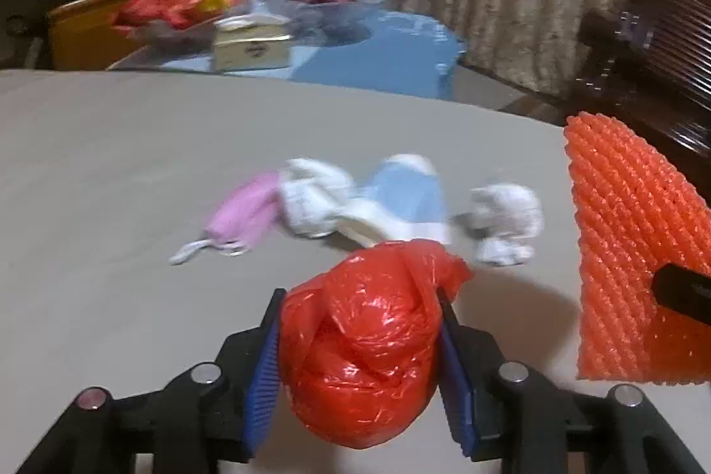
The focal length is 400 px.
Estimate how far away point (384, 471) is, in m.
0.17
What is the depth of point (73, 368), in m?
0.19
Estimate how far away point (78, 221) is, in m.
0.29
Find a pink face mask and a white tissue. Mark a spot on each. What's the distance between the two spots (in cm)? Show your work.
Pink face mask: at (248, 212), depth: about 29.8 cm
White tissue: at (506, 212), depth: about 29.2 cm
Offset across the image: about 20.0 cm
Depth offset = 29.8 - 29.2 = 0.6 cm
Straight-line distance = sqrt(offset across the image^2 + depth offset^2) = sqrt(20.0^2 + 0.6^2) = 20.0 cm
